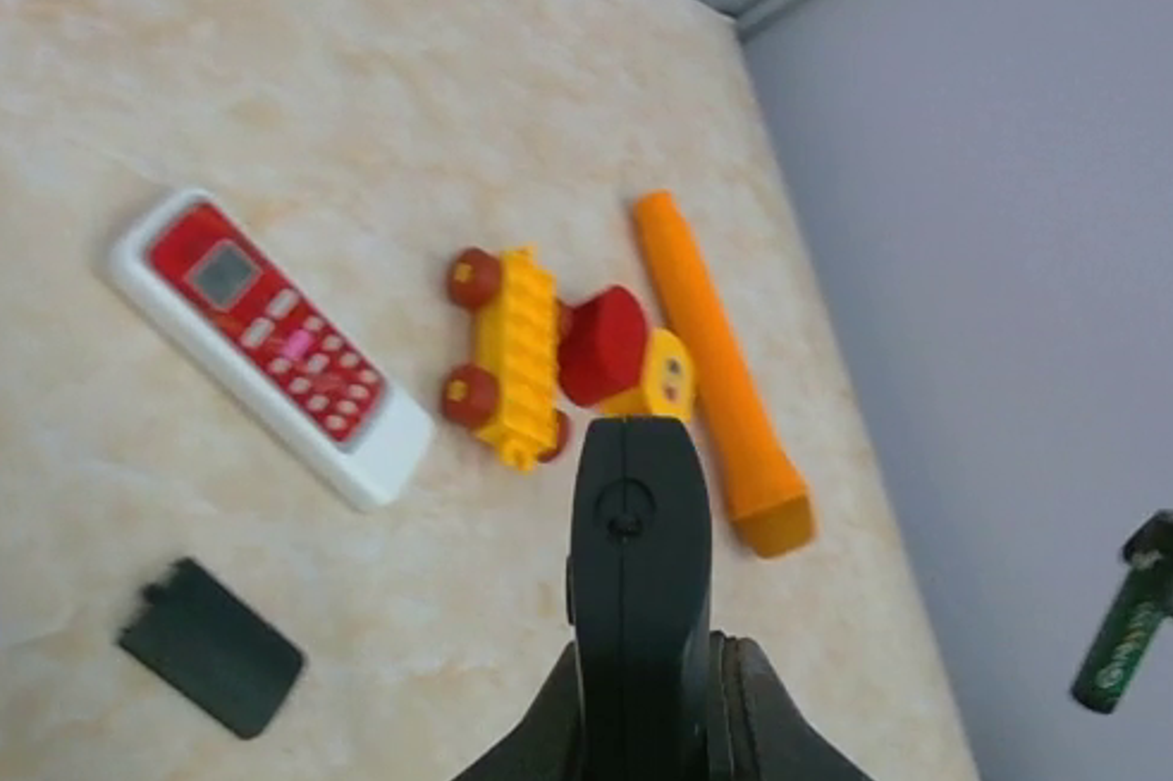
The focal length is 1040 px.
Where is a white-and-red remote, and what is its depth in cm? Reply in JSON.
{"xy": [199, 278], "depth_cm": 36.5}
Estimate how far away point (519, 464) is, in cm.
47.2
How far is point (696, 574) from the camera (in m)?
0.103
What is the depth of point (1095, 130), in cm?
77.0
